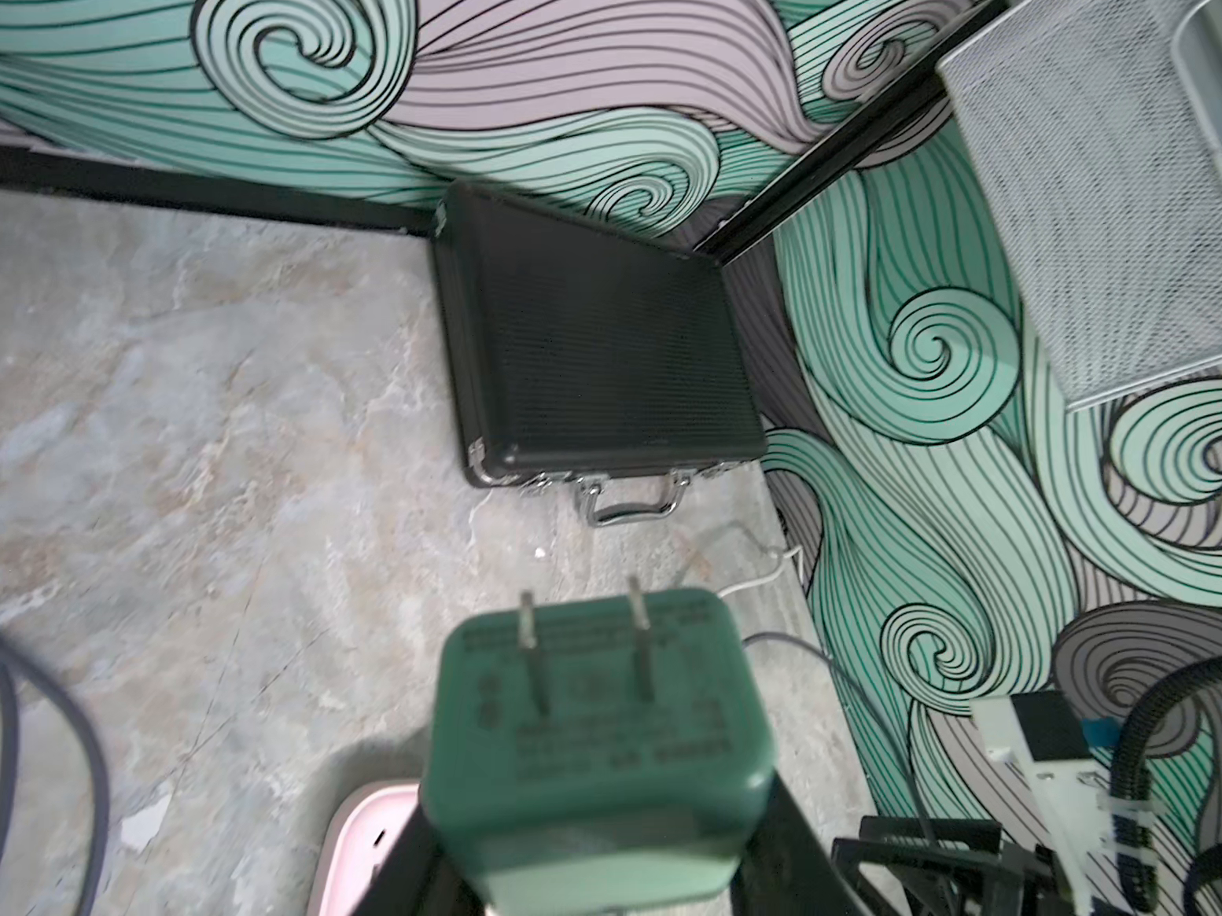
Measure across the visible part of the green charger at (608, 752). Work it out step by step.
Physical size ~ 4.2 cm
Edges: (429, 757), (776, 749)
Size in pixels = sqrt((776 - 429)**2 + (757 - 749)**2) = 347 px
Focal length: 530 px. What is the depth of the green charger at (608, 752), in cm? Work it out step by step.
Distance from the camera = focal length * physical size / size in pixels = 530 * 4.2 / 347 = 6.4 cm
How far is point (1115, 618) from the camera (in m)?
0.455
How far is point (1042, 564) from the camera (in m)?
0.485
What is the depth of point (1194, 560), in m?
0.415
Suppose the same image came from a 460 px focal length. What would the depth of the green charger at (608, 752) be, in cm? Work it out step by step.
Distance from the camera = focal length * physical size / size in pixels = 460 * 4.2 / 347 = 5.6 cm
